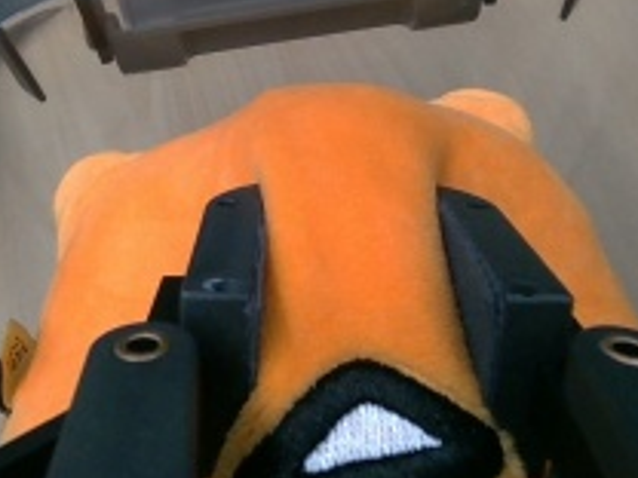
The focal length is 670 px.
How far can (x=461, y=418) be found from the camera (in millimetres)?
79

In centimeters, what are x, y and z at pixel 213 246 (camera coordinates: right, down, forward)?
(-1.3, 0.1, 8.4)

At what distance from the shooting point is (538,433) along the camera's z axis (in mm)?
79

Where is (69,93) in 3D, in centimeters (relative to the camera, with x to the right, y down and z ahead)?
(-6.1, -3.5, 15.6)

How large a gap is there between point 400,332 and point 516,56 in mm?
113

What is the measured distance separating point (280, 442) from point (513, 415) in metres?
0.03

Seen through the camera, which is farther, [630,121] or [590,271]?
[630,121]

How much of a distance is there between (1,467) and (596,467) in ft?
0.19

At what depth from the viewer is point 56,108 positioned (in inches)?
6.12

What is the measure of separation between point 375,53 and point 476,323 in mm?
106

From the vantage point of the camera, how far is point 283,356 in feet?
0.27

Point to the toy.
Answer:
[351,176]

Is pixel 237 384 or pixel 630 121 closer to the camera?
pixel 237 384

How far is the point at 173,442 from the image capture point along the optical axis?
0.06 m

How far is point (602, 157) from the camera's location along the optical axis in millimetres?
172

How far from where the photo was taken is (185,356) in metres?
0.07

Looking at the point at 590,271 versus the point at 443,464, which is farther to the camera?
the point at 590,271

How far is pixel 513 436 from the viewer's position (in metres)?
0.08
